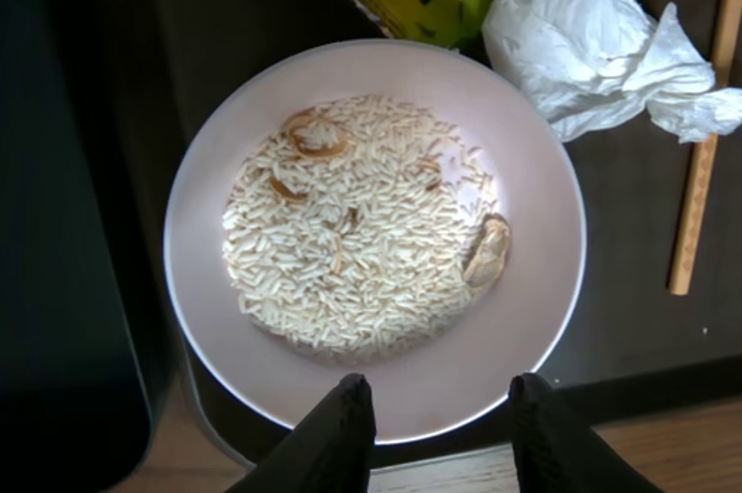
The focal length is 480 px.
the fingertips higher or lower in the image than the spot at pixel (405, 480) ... Higher.
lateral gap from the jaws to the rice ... Left by 3.0 cm.
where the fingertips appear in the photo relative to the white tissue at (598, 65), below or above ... Below.
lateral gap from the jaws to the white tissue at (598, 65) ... Right by 5.5 cm.
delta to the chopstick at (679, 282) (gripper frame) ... Right by 10.3 cm, down by 3.5 cm and forward by 9.9 cm.
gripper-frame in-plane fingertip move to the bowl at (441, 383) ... Right by 0.3 cm and down by 5.2 cm.
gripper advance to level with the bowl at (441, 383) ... 5.8 cm.
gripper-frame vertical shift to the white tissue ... Up by 5.2 cm.
